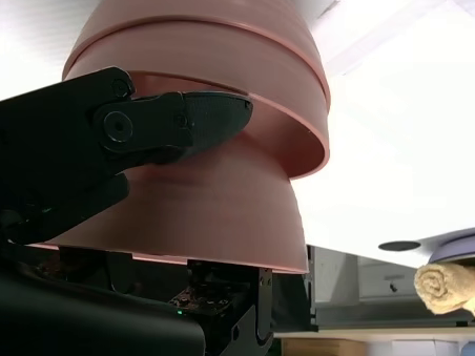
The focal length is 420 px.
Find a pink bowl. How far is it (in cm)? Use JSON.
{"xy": [165, 55], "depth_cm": 12.4}
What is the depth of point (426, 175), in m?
0.383
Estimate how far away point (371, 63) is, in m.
0.250
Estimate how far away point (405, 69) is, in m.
0.253
